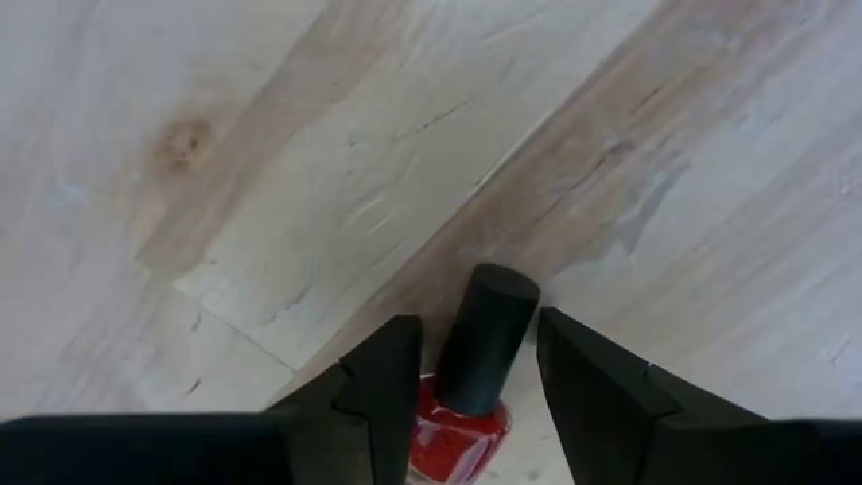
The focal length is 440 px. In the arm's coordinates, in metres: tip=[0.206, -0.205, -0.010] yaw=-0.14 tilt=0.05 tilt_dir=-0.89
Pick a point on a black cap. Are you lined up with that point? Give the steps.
Black cap: pixel (485, 336)
Where the gripper would land: (474, 322)
Error right in the image ≈ 0.001 m
Error up in the image ≈ 0.003 m
Image right, in the arm's axes = (cos(yaw), sin(yaw)) = (cos(-0.14), sin(-0.14)) = (0.990, -0.140)
Image up, in the arm's axes = (-sin(yaw), cos(yaw)) = (0.140, 0.990)
Move = error right × image right + error up × image up = 0.001 × (0.990, -0.140) + 0.003 × (0.140, 0.990) = (0.001, 0.003) m
Target = tip + move = (0.206, -0.205) + (0.001, 0.003) = (0.207, -0.202) m
Distance to move = √(0.001² + 0.003²) = 0.003 m
Lined up (within 0.02 m)? 0.003 < 0.02, so yes
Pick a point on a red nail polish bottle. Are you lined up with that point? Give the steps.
Red nail polish bottle: pixel (455, 430)
Where the gripper would land: (474, 322)
Error right in the image ≈ -0.006 m
Error up in the image ≈ -0.020 m
Image right, in the arm's axes = (cos(yaw), sin(yaw)) = (cos(-0.14), sin(-0.14)) = (0.990, -0.140)
Image up, in the arm's axes = (-sin(yaw), cos(yaw)) = (0.140, 0.990)
Move = error right × image right + error up × image up = -0.006 × (0.990, -0.140) + (-0.020) × (0.140, 0.990) = (-0.009, -0.019) m
Target = tip + move = (0.206, -0.205) + (-0.009, -0.019) = (0.197, -0.224) m
Distance to move = √((-0.009)² + (-0.019)²) = 0.021 m
Lined up (within 0.02 m)? 0.021 ≥ 0.02, so no
